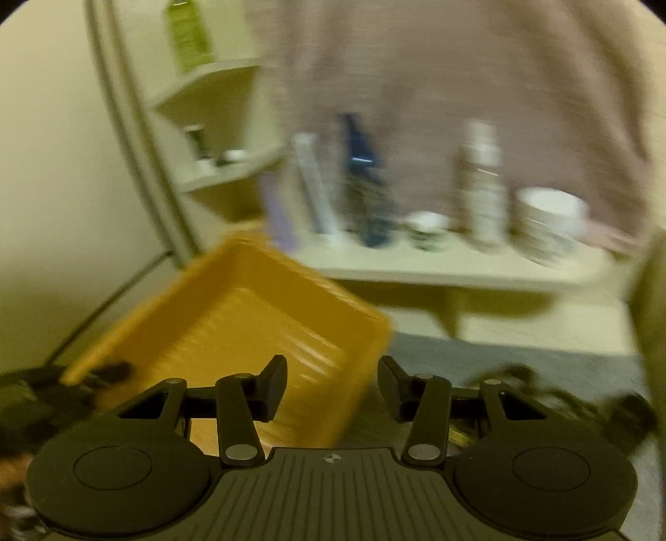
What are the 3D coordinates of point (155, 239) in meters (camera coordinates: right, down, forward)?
(-0.331, -0.089, 0.522)

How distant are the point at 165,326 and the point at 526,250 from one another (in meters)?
0.363

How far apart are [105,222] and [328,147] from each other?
401mm

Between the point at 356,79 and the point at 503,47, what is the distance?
159mm

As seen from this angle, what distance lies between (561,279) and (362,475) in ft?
0.879

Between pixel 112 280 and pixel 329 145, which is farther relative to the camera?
pixel 112 280

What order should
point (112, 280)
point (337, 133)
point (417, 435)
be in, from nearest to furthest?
point (417, 435)
point (337, 133)
point (112, 280)

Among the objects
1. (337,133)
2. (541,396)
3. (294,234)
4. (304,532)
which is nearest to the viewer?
(304,532)

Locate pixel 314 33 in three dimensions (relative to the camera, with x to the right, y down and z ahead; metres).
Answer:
(-0.017, -0.276, 0.256)

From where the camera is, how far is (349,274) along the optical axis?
1.115 feet

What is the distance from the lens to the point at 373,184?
31.2 cm

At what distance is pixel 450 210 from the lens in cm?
32.4

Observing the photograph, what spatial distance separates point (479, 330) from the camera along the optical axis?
33.1cm

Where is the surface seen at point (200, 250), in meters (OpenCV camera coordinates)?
(-0.266, -0.075, 0.596)

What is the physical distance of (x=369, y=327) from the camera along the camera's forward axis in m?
0.331

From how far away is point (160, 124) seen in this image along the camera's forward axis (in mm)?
329

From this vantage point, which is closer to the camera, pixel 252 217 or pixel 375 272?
pixel 375 272

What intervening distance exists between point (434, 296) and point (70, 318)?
570 millimetres

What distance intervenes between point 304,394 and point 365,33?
1.253 ft

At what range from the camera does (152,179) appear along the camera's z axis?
1.575ft

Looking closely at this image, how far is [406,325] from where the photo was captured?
37.7 centimetres

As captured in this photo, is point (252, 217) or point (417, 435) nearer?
point (417, 435)

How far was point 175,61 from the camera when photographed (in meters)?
0.306
